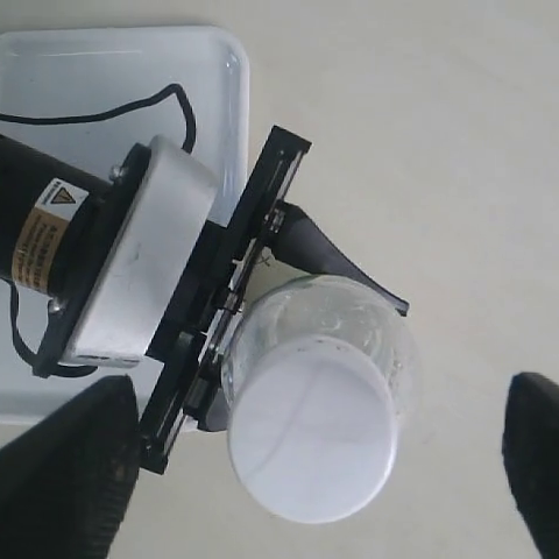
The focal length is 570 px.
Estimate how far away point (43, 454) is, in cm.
8.5
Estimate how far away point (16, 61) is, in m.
0.397
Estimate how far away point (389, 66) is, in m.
0.371
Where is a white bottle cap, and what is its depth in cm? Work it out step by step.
Location: (312, 430)
Edge pixels: (265, 507), (365, 356)
Size in pixels = sqrt((365 - 265)^2 + (507 - 356)^2) = 181 px
Physical size ≈ 4.0 cm
Depth = focal length * physical size / size in pixels = 570 * 4.0 / 181 = 12.6 cm
